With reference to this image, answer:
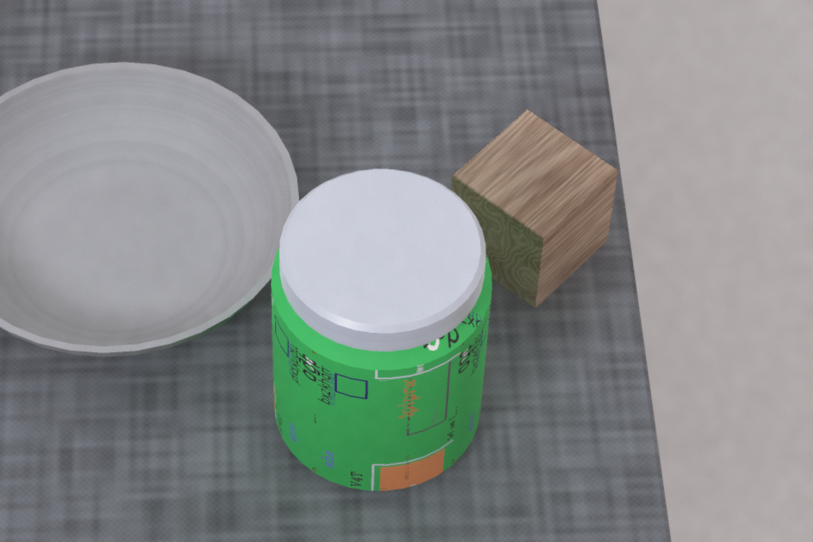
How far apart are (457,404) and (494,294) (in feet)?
0.32

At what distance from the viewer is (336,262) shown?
88.2cm

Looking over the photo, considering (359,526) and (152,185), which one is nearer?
(359,526)

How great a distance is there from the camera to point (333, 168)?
1044mm

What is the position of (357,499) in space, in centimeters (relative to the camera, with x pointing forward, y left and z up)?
(94.8, 1.8, -8.6)

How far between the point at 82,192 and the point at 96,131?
27 millimetres

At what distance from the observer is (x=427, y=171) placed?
104.4 cm

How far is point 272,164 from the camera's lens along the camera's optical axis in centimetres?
100.9

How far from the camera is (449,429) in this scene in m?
0.93

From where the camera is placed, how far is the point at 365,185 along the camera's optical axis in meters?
0.90

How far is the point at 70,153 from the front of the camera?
103.2 cm

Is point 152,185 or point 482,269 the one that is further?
point 152,185

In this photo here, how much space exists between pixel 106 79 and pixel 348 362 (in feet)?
0.70

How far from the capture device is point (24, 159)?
1024mm

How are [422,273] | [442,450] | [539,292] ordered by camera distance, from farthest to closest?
[539,292]
[442,450]
[422,273]

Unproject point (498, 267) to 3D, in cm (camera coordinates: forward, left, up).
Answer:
(100.3, -3.7, 0.2)

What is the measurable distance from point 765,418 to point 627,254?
741 millimetres
